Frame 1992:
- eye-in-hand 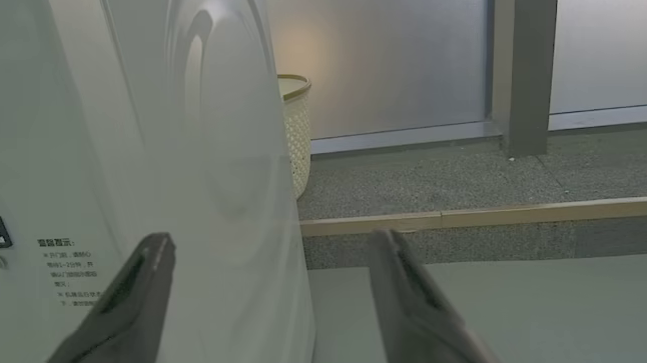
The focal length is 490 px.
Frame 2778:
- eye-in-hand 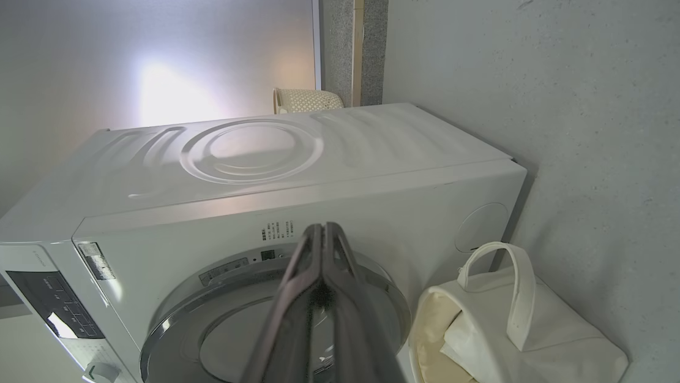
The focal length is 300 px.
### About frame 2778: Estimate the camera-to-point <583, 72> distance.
About 456 millimetres

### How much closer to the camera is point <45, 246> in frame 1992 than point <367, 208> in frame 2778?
211 millimetres

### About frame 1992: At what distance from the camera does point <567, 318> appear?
About 888 millimetres

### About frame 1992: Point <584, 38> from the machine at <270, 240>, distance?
About 930 millimetres

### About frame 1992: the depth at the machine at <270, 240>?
About 568 millimetres

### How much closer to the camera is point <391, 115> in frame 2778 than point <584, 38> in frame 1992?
354 millimetres

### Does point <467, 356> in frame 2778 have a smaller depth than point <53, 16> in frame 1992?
No

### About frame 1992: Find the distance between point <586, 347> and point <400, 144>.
About 579 millimetres

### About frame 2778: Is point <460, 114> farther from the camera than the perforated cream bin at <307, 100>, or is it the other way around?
The perforated cream bin at <307, 100>

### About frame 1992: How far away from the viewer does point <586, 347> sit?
About 826 millimetres

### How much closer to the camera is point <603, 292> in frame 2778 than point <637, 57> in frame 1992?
692 millimetres

